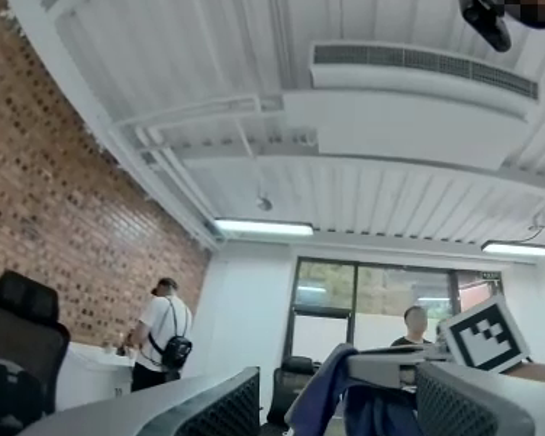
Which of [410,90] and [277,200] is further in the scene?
[277,200]

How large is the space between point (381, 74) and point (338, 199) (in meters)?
1.68

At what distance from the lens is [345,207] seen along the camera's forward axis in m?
2.71

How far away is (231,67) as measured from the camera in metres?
1.62

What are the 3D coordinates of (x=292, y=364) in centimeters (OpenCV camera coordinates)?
(12.7, 150.8, 197.5)

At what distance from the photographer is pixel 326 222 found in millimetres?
3100

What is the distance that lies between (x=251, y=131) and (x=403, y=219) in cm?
214.3

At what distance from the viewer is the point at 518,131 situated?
2.800 feet

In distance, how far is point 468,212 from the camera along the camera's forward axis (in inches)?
79.96

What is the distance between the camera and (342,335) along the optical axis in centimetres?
285.1

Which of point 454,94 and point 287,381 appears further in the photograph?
point 287,381

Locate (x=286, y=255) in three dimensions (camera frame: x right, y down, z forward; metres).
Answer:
(0.207, 0.599, 3.503)

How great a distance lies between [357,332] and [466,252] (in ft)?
7.08

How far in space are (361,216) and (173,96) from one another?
2.49 metres

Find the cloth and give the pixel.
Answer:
[368, 414]

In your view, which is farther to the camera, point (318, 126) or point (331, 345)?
point (331, 345)

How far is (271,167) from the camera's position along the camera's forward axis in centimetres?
243.2

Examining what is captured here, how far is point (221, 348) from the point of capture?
302.9cm
